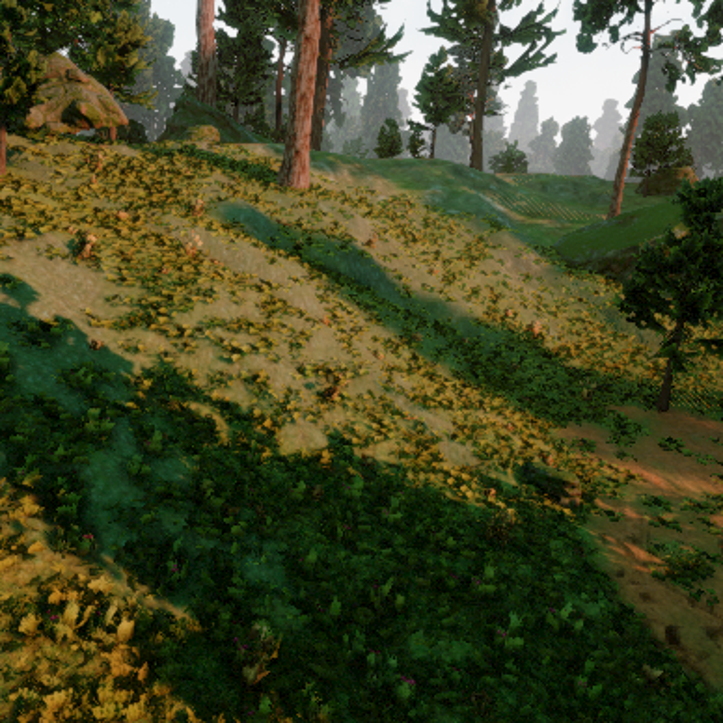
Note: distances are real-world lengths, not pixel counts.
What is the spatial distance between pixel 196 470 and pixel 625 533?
11.4m

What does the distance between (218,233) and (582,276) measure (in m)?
20.8

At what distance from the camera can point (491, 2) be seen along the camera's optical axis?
177 feet

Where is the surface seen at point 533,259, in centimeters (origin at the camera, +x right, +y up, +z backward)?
(957, 589, -3425)

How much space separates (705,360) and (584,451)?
1074cm

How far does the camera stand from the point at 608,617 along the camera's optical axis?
42.4 ft

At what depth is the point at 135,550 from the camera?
8.90 metres

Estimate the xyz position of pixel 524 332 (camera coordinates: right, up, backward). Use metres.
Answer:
(7.24, 1.45, -27.77)

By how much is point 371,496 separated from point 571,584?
4.40 meters

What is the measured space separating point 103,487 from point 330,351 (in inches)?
402

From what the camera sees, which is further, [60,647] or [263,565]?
[263,565]

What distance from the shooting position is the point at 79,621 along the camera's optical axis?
292 inches

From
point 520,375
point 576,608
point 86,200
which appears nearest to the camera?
point 576,608

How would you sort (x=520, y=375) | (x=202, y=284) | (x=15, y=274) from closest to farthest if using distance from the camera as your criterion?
(x=15, y=274), (x=202, y=284), (x=520, y=375)

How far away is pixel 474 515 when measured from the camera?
15.2 m

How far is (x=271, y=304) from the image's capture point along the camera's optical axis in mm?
18992

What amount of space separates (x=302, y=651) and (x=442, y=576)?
390 cm

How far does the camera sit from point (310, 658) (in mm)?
8840

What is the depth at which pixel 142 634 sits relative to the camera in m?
7.75

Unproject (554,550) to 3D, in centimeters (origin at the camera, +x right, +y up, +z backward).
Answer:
(439, -429, -1487)

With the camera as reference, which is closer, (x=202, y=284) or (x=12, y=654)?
(x=12, y=654)

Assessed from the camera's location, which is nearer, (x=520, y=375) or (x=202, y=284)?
(x=202, y=284)

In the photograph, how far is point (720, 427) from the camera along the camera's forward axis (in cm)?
2332
